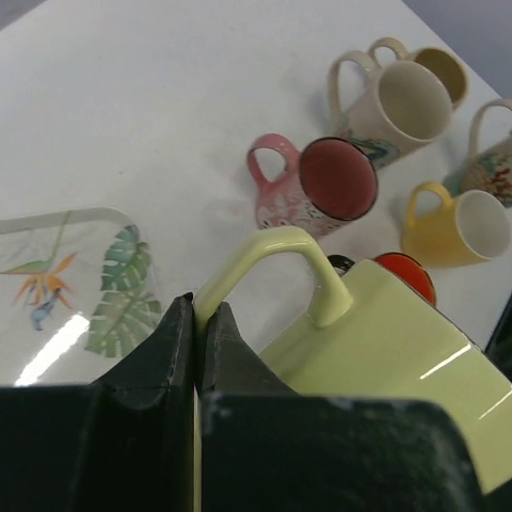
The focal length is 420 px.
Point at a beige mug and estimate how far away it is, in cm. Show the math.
Pixel: (442, 63)
Edges: (381, 38), (467, 90)
Apparent span = sqrt((467 - 381)^2 + (90 - 38)^2) = 100 px
Actual span: about 12.5 cm
Depth = focal length * actual span / apparent span = 420 * 12.5 / 100 = 52.5 cm
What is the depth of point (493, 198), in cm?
47.1
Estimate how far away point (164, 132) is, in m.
0.484
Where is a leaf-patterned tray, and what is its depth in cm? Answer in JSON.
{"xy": [36, 299], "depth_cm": 40.1}
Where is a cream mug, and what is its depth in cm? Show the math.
Pixel: (402, 112)
Edges: (360, 51), (410, 152)
Apparent span = sqrt((410 - 360)^2 + (152 - 51)^2) = 113 px
Actual span: about 11.6 cm
Depth = focal length * actual span / apparent span = 420 * 11.6 / 113 = 43.1 cm
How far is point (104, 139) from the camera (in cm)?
46.1
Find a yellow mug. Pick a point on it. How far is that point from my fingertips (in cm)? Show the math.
Where the fingertips would meet: pixel (204, 309), depth: about 14.9 cm
Yellow mug: pixel (435, 240), depth: about 47.6 cm
Forward = object depth - fingertip depth = 47.6 - 14.9 = 32.7 cm
Right of the fingertips: about 25.3 cm
Down from the fingertips: about -4.0 cm
Straight-line distance = sqrt(forward^2 + right^2 + down^2) = sqrt(32.7^2 + 25.3^2 + (-4.0)^2) = 41.5 cm
